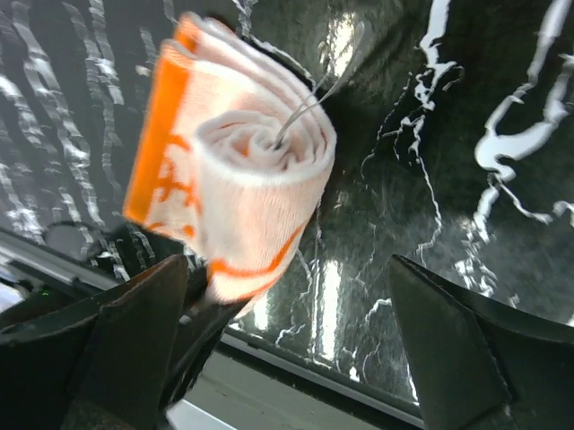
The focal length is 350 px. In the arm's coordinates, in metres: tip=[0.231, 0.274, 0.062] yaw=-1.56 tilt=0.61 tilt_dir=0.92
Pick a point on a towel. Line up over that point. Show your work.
Towel: at (212, 187)
Going straight down, the gripper lands at: (333, 214)
Gap right in the image: about -0.033 m
Gap up in the image: about 0.030 m
Image right, in the arm's axes = (cos(yaw), sin(yaw)) = (cos(-1.56), sin(-1.56)) = (0.011, -1.000)
Image up, in the arm's axes = (-sin(yaw), cos(yaw)) = (1.000, 0.011)
Move = gap right * image right + gap up * image up = -0.033 * (0.011, -1.000) + 0.030 * (1.000, 0.011) = (0.030, 0.033) m
New position = tip + move = (0.231, 0.274) + (0.030, 0.033) = (0.261, 0.307) m
Distance to move = sqrt(0.030^2 + 0.033^2) = 0.045 m
Lined up already (within 0.02 m)? 0.045 >= 0.02, so no
